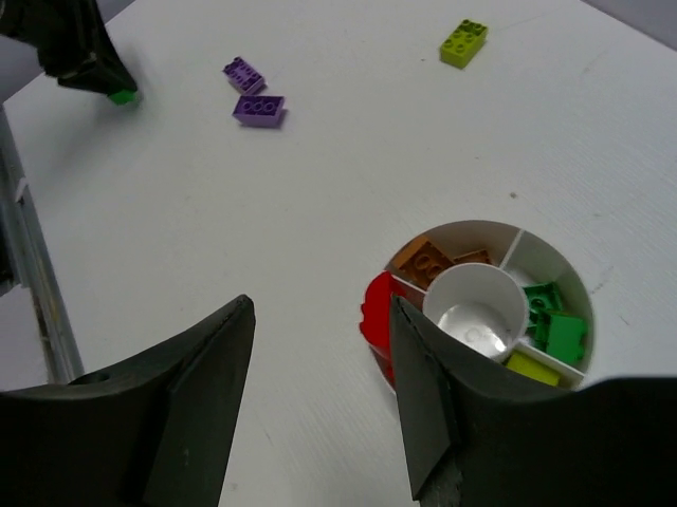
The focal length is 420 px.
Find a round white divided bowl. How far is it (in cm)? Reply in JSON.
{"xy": [473, 301], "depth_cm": 27.2}
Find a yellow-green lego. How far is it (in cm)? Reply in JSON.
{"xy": [463, 42], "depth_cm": 46.1}
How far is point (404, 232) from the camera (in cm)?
41.8
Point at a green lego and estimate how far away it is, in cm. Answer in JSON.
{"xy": [121, 97], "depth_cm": 59.5}
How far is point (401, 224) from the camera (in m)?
0.422
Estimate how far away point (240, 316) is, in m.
0.127
